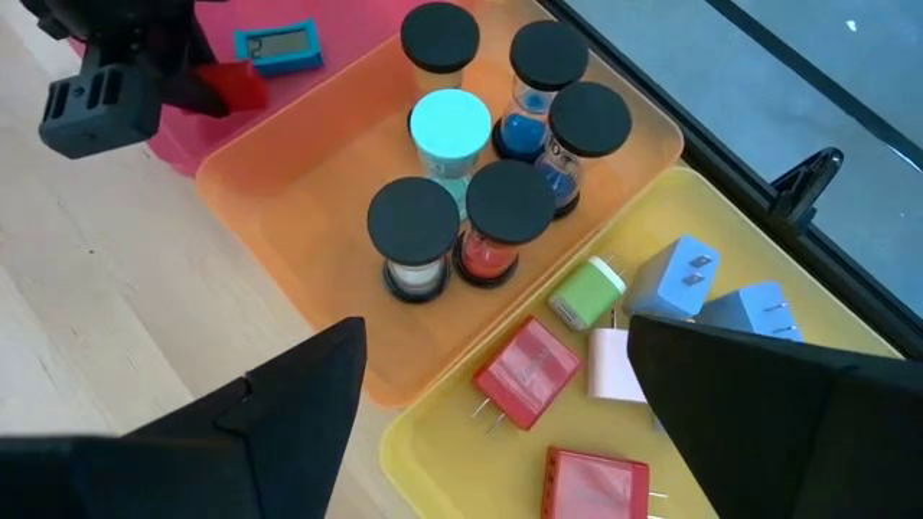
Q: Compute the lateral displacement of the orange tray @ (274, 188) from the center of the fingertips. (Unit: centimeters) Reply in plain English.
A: Measured sideways from the fingers, the position of the orange tray @ (274, 188) is 14.3 cm to the left.
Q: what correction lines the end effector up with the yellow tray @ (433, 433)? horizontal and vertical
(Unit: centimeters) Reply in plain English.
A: To face the yellow tray @ (433, 433) head-on, the hand should translate 2.7 cm to the left and 15.4 cm down.
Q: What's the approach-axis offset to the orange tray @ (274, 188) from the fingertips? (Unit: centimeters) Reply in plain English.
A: In the pointing direction, the distance still to close between the jaws and the orange tray @ (274, 188) is 23.4 cm.
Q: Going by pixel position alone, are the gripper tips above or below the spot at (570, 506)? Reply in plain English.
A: The gripper tips appear above the spot at (570, 506) in the image.
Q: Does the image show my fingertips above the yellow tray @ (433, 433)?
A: Yes.
